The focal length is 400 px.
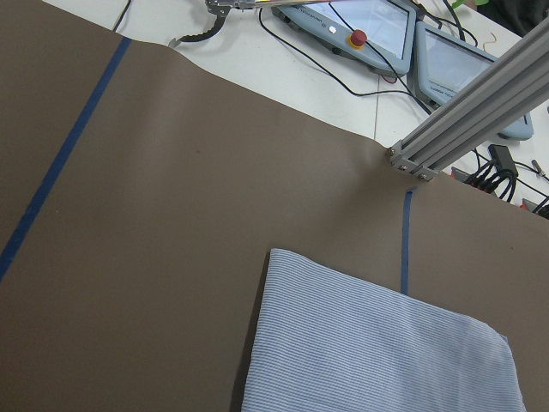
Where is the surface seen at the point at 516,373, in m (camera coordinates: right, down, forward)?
(0.293, 0.201, 0.481)

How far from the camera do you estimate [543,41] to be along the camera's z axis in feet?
1.169

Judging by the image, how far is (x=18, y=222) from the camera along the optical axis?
34.4cm

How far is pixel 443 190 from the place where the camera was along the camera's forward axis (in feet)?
1.845

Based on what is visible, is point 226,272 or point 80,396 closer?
point 80,396

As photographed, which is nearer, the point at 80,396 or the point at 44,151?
the point at 80,396

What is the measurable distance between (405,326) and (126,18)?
1.925 ft

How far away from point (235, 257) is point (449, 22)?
0.872 m

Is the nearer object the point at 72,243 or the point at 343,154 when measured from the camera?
the point at 72,243

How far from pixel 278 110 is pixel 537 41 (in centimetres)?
27.9

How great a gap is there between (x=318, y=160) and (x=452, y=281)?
8.93 inches

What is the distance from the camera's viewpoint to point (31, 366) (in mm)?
307

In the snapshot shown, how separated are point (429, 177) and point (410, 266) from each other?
136mm

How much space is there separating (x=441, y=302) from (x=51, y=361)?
0.413 meters

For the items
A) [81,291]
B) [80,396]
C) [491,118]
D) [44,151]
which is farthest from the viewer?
[491,118]

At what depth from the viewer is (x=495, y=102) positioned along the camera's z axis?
42.0cm

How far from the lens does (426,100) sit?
2.610ft

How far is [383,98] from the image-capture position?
76.0 centimetres

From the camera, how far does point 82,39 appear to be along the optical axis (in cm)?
44.3

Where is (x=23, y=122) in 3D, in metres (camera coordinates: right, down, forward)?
(-0.241, -0.082, 0.381)

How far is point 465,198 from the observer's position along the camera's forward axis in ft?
1.883

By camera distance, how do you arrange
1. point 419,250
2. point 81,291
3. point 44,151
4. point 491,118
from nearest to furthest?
1. point 81,291
2. point 44,151
3. point 491,118
4. point 419,250

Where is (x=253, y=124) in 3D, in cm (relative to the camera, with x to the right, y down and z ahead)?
(-2.6, -10.2, 48.5)
